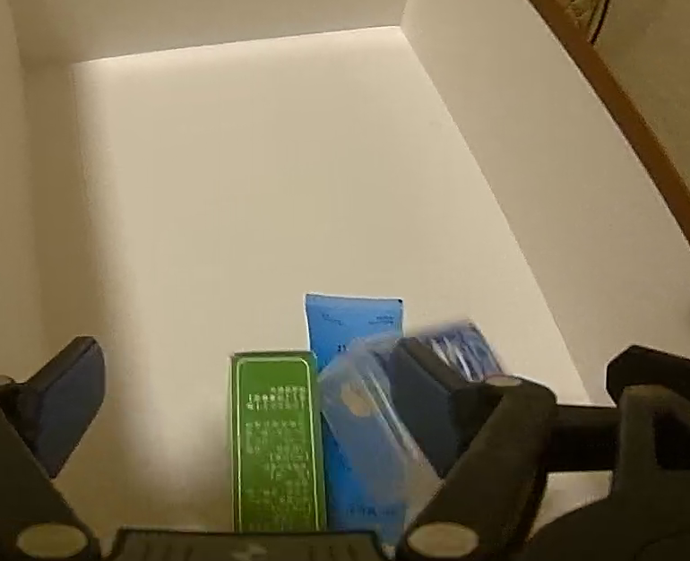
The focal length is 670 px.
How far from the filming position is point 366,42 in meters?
0.40

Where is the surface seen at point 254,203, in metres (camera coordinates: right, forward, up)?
(-0.045, 0.330, 0.038)

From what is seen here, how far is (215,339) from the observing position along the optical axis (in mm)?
294

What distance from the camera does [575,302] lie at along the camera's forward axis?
0.32 meters

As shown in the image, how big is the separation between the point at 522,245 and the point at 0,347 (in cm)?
26.0

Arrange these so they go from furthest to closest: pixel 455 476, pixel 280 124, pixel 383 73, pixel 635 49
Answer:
pixel 635 49 → pixel 383 73 → pixel 280 124 → pixel 455 476

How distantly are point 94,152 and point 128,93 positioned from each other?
0.04 meters

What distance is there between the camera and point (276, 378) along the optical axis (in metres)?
0.23

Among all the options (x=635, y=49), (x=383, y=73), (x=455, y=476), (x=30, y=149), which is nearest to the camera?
(x=455, y=476)

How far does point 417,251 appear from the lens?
338 millimetres

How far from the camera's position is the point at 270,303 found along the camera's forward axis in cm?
30.8

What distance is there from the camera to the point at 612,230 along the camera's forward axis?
0.921ft

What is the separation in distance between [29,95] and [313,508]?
0.868 feet

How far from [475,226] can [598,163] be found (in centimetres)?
8.9

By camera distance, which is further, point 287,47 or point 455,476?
point 287,47

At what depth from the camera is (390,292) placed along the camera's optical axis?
32.3 centimetres

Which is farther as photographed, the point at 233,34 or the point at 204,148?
the point at 233,34

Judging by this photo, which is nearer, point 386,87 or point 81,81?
point 81,81

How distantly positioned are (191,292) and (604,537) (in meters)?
0.26

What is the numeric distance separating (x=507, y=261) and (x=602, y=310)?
6.4 cm

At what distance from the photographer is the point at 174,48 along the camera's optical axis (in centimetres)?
36.3

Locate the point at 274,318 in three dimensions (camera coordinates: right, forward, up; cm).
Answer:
(-3.2, 30.4, -1.7)

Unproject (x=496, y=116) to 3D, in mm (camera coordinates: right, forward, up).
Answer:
(82, 344, 85)
